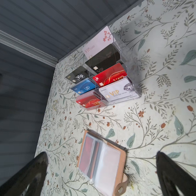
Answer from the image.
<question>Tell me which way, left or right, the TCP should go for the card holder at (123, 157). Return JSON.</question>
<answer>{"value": "right"}</answer>
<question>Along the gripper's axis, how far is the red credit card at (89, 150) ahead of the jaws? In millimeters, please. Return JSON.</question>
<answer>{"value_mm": 144}</answer>
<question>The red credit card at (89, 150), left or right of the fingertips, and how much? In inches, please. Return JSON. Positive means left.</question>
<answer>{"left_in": 1.3}</answer>
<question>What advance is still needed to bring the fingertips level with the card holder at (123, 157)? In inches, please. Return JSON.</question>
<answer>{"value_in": 3.6}</answer>
